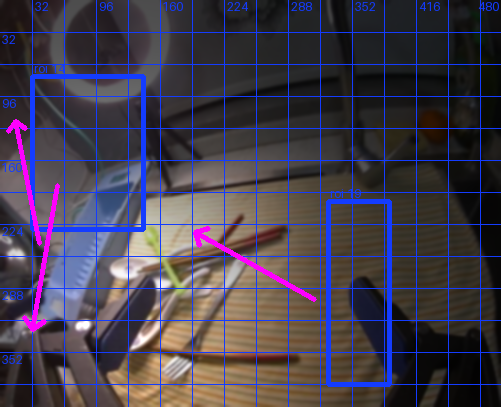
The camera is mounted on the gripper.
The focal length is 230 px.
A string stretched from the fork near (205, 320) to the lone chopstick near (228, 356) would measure 0.05 m.
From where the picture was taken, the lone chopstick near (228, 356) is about 0.20 m away.
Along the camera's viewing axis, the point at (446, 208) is 0.22 m out.
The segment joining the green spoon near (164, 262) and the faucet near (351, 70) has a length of 0.35 m.
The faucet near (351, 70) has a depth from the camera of 0.23 m.
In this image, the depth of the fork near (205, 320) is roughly 0.24 m.
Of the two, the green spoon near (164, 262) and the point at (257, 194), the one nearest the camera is the green spoon near (164, 262).
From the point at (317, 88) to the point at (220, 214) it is 0.33 m.
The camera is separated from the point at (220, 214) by 0.35 m.
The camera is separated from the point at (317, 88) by 0.43 m.
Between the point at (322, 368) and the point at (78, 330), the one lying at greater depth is the point at (322, 368).
